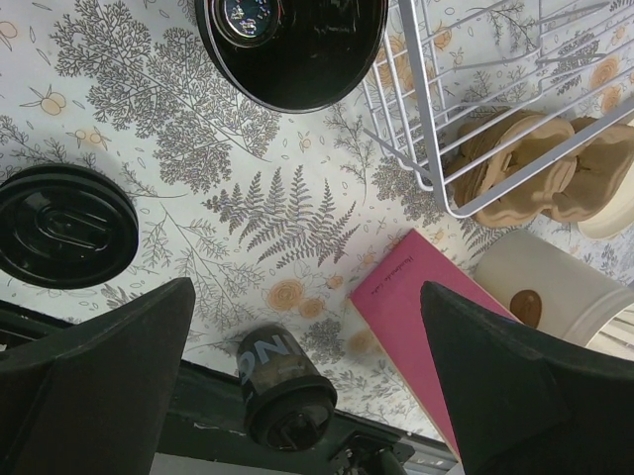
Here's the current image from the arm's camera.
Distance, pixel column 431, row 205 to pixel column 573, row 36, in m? Roughly 0.215 m.
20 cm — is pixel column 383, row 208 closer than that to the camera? no
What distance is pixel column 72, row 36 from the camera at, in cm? 23.1 cm.
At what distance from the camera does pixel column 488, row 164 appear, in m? 0.329 m.
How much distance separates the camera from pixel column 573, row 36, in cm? It's roughly 38.3 cm from the lens.
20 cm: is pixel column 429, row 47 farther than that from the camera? yes
